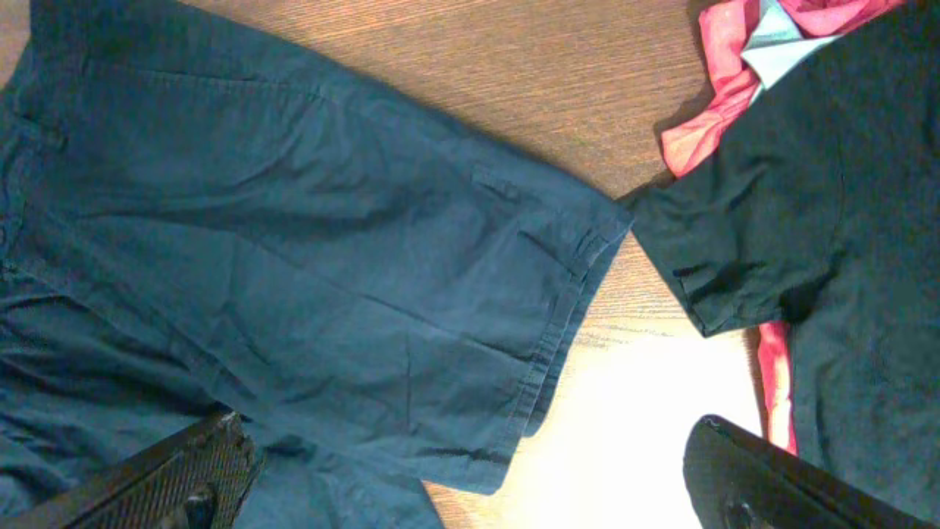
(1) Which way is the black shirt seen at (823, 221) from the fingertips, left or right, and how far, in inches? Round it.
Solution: right 10 in
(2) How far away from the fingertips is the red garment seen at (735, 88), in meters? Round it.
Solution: roughly 0.35 m
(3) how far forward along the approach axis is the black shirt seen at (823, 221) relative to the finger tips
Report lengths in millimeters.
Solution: roughly 252 mm
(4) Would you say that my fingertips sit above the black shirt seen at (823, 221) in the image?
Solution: no
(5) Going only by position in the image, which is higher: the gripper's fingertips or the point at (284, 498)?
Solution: the gripper's fingertips
